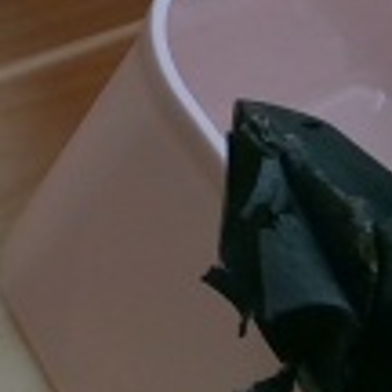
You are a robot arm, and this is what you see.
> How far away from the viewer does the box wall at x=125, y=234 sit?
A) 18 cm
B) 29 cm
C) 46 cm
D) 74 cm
A
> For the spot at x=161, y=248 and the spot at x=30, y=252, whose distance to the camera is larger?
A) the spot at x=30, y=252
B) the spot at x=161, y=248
A
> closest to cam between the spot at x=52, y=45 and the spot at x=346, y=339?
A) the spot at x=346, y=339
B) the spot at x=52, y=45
A
